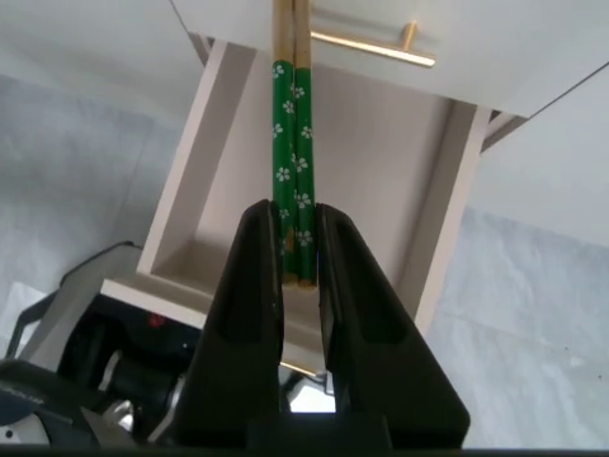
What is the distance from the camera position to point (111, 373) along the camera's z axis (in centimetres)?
77.4

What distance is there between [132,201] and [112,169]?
101 mm

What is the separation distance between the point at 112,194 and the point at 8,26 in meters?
0.470

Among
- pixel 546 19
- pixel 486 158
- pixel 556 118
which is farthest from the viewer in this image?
pixel 486 158

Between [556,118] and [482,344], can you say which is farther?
[482,344]

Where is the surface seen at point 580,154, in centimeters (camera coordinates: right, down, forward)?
(33.4, -9.1, 53.9)

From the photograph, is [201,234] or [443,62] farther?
[201,234]

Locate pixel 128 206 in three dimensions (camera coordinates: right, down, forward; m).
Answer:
(-0.448, -0.056, 1.014)

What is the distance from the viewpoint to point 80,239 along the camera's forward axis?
1.020 meters

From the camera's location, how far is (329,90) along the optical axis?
2.155 ft

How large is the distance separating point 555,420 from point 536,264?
13.93 inches

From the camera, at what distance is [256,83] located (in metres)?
0.643

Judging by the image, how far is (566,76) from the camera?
0.388 m

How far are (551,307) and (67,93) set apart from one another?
128.9 centimetres

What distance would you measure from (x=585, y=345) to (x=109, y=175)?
1.197 m

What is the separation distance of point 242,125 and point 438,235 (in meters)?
0.332

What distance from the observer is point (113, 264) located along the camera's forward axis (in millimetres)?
760

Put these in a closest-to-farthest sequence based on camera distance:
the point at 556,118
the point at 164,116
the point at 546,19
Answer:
the point at 546,19 → the point at 556,118 → the point at 164,116

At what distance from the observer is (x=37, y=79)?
88.9 centimetres

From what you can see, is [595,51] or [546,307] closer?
[595,51]

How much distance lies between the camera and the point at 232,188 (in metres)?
0.642

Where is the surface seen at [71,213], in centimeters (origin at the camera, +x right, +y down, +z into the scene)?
(-60.4, -3.8, 101.7)

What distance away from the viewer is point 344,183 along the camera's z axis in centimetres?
64.9
